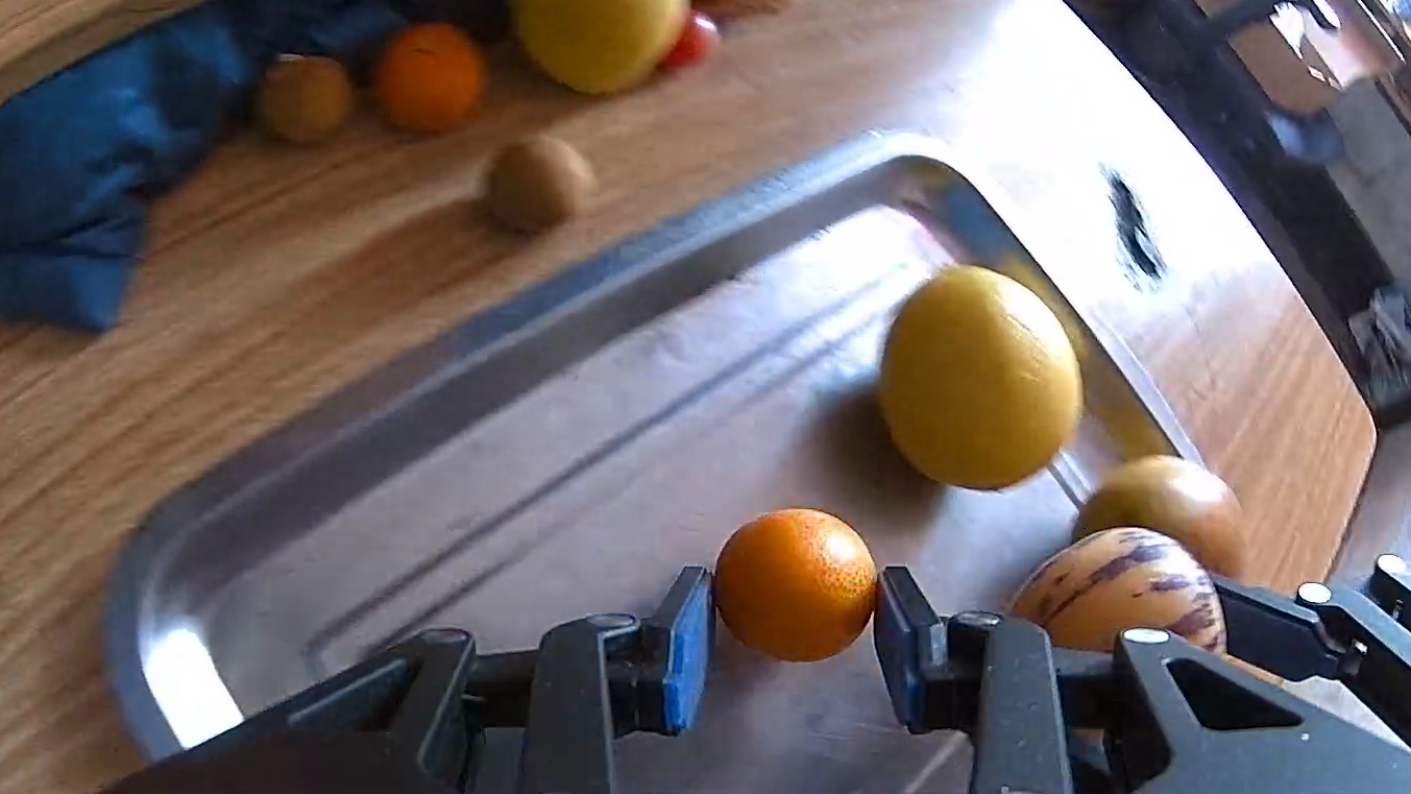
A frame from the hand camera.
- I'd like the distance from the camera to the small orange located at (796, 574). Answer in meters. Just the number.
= 0.143
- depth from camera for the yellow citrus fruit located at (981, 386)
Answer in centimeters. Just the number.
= 19.0
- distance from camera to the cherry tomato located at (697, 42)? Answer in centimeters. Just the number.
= 24.2
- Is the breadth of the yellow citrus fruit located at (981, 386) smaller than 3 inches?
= yep
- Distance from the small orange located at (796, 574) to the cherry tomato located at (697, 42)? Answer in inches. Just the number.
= 7.3
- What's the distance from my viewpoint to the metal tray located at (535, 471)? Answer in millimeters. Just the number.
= 181
